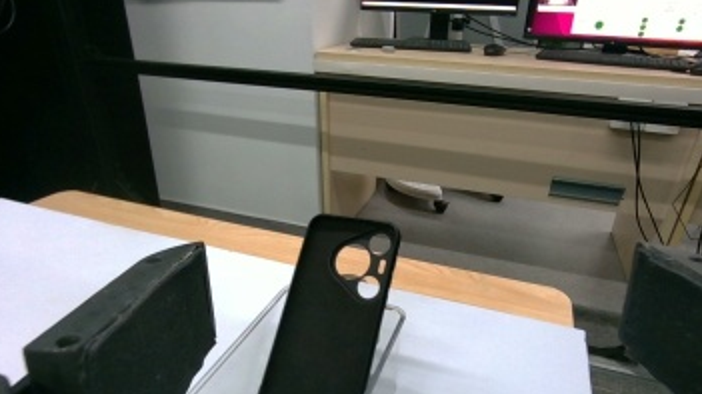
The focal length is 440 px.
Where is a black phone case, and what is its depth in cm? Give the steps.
Pixel: (329, 327)
Endpoints: (283, 314), (375, 341)
Size in pixels = √((375 − 283)² + (341 − 314)²) = 96 px
True size ≈ 7.5 cm
Depth = focal length × true size / size in pixels = 440 × 7.5 / 96 = 34.4 cm
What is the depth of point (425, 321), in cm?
42.7
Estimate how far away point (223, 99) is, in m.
1.608
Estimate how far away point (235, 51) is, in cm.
148.5
